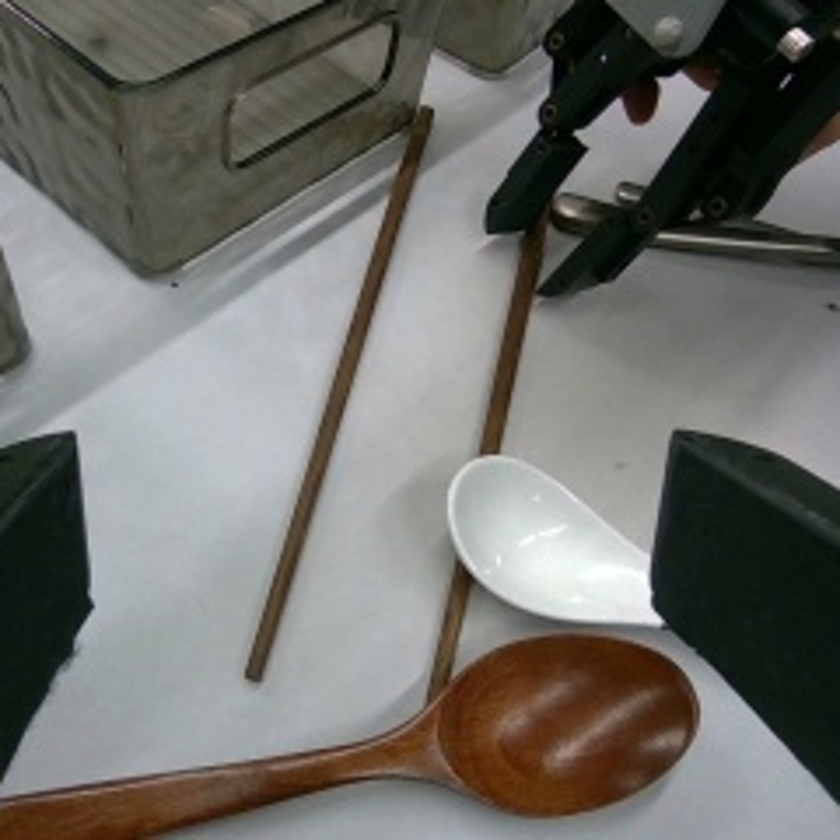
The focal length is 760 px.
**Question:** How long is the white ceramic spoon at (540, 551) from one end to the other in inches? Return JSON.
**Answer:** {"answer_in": 2.4}

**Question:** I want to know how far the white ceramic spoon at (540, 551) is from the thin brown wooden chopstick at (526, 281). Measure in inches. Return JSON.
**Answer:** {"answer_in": 4.5}

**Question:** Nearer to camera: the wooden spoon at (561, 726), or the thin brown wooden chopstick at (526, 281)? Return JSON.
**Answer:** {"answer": "wooden spoon"}

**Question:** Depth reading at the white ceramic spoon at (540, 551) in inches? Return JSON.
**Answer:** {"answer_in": 8.3}

